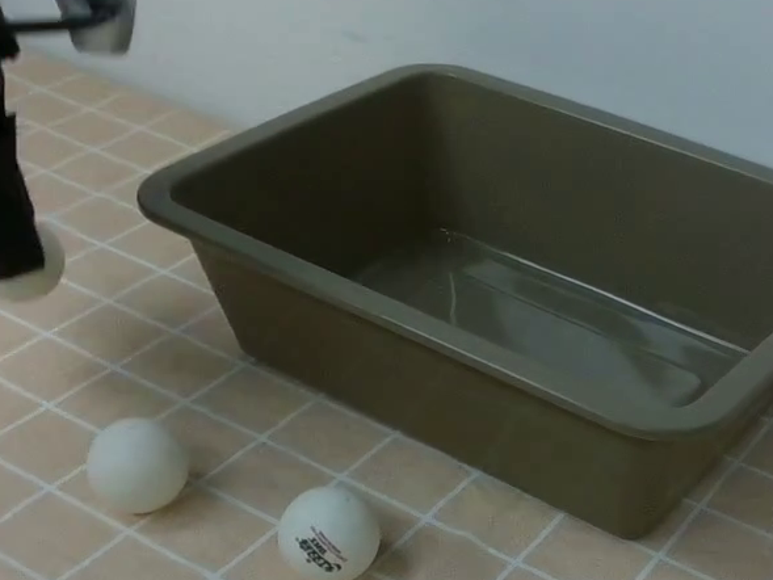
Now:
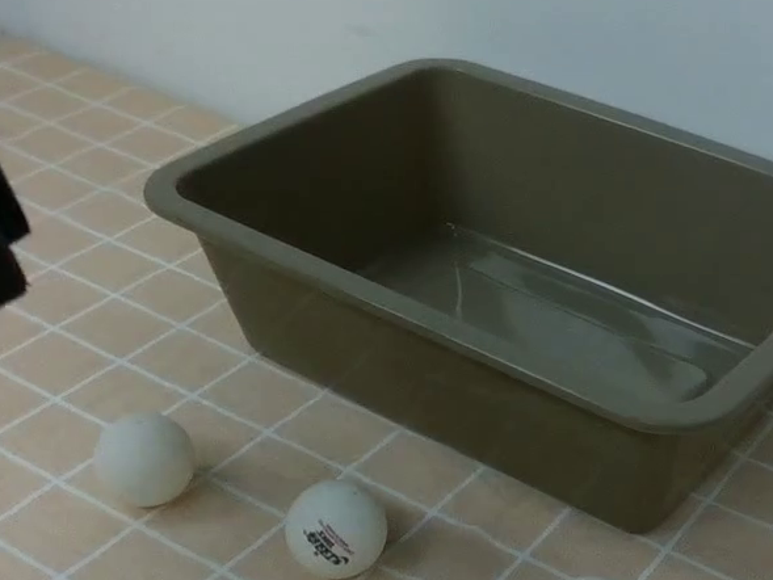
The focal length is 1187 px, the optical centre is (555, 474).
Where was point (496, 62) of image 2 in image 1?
[489, 67]
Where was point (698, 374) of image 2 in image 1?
[692, 379]
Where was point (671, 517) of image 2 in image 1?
[664, 523]
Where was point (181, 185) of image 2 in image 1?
[175, 191]
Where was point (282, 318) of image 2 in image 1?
[275, 324]
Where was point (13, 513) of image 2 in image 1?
[5, 520]
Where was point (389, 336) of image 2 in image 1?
[381, 342]
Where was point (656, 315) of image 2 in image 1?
[650, 320]
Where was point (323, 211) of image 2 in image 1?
[316, 217]
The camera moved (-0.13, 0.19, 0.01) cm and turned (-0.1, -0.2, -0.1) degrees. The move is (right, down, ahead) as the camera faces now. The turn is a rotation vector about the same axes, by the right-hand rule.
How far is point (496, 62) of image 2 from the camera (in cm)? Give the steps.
Same point in image 1: (489, 67)
Lens distortion: small
With the camera's turn undone = (489, 67) rotated by (0.1, 0.2, 0.1) degrees = (494, 65)
Shift in y = 65 - 62 = 3 px, too small to triangulate
Depth by eye ≈ 66.7 cm
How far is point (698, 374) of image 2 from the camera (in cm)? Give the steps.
Same point in image 1: (692, 379)
Lens distortion: small
With the camera's turn undone = (692, 379) rotated by (0.1, 0.2, 0.1) degrees = (696, 377)
Shift in y = 377 - 374 = 3 px, too small to triangulate
Depth by eye ≈ 60.8 cm
